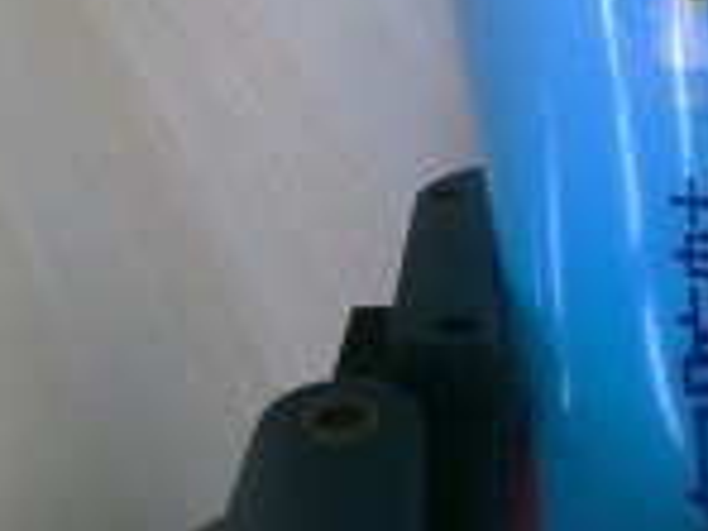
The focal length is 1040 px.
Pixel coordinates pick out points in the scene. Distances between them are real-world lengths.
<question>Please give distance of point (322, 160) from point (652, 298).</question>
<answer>114 mm.</answer>
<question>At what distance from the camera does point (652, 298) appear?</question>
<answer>80 mm.</answer>
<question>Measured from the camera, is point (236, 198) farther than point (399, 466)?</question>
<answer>Yes.</answer>
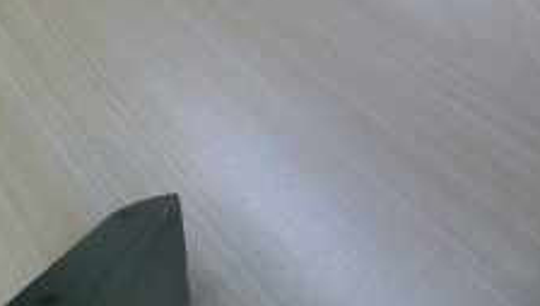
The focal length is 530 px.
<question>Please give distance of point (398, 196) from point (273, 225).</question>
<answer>27 mm.</answer>
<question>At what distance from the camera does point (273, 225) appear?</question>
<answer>111 mm.</answer>
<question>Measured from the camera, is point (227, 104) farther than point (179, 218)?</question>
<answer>Yes.</answer>
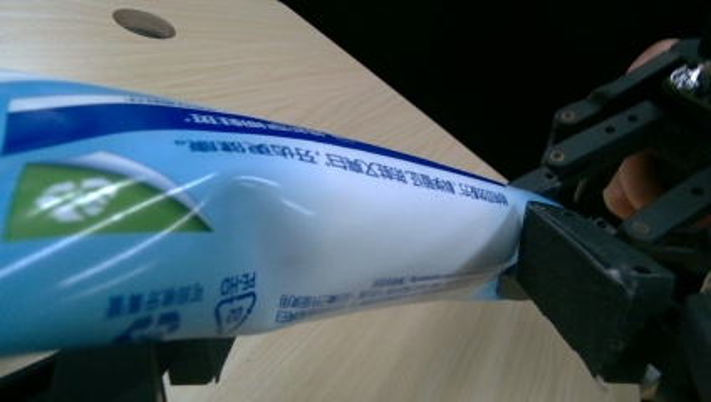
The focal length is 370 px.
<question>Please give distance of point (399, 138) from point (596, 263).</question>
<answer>345 mm.</answer>
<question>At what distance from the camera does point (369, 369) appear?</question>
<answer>196 mm.</answer>
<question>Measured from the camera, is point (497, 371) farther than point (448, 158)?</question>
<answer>No.</answer>
